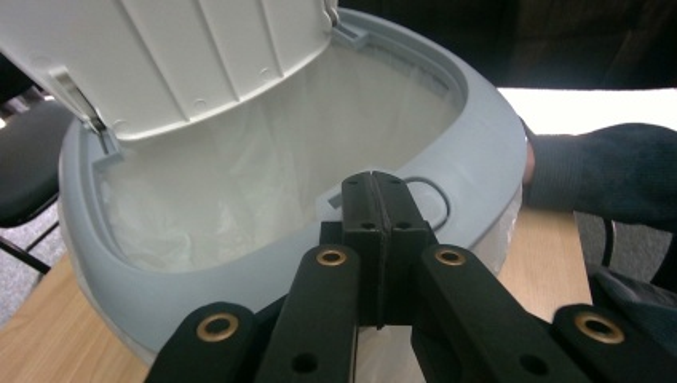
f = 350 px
<question>Give me the range from the camera to the spot at pixel (107, 278). Answer in a sentence.</question>
<answer>The depth at the spot at pixel (107, 278) is 114 millimetres.</answer>
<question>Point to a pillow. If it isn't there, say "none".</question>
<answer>none</answer>
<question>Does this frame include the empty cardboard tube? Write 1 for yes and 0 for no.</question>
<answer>0</answer>
<question>Find a white liner and give the pixel. If it isn't there, say "none".</question>
<answer>(264, 174)</answer>
